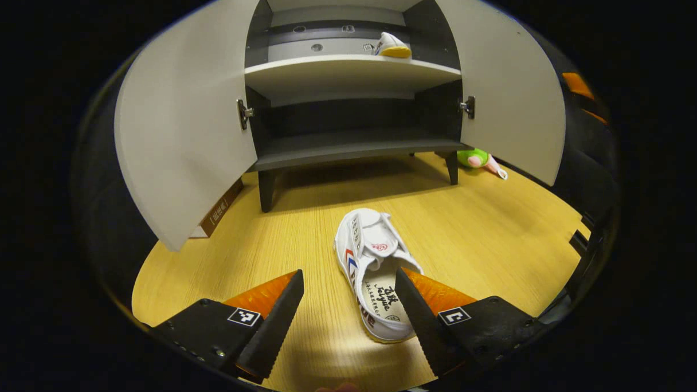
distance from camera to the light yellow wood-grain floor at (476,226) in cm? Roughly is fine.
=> In camera coordinates, the light yellow wood-grain floor at (476,226) has a depth of 30 centimeters.
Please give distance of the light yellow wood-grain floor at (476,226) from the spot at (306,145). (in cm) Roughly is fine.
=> The direct distance between the light yellow wood-grain floor at (476,226) and the spot at (306,145) works out to 43 centimeters.
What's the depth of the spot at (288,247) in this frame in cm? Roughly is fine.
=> The spot at (288,247) lies at roughly 30 centimeters from the camera.
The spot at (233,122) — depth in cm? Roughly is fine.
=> The photo places the spot at (233,122) at a depth of 23 centimeters.
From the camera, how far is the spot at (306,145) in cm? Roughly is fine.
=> Seen from the camera, the spot at (306,145) lies at a depth of 43 centimeters.
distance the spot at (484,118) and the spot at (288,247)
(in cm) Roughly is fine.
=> The 3D distance between the spot at (484,118) and the spot at (288,247) comes to 48 centimeters.
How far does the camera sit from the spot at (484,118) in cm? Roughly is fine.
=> Along the camera's viewing axis, the spot at (484,118) is 27 centimeters out.
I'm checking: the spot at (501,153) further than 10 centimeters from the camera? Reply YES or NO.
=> YES.
